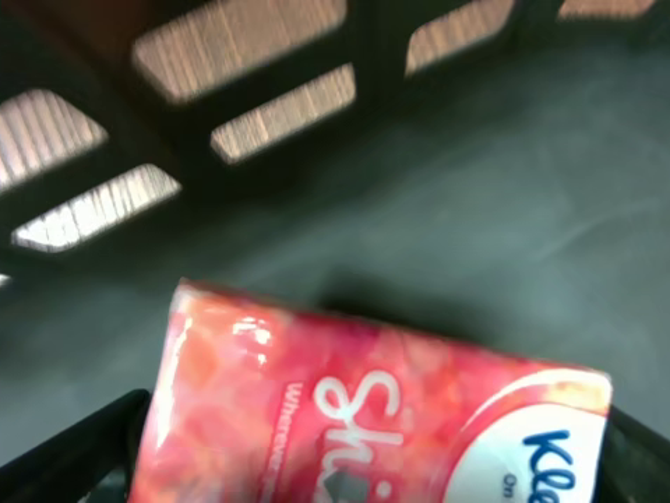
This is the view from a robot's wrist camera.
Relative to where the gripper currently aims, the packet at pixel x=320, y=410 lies 0 cm left and 2 cm up.
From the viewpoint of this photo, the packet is 7 cm away.
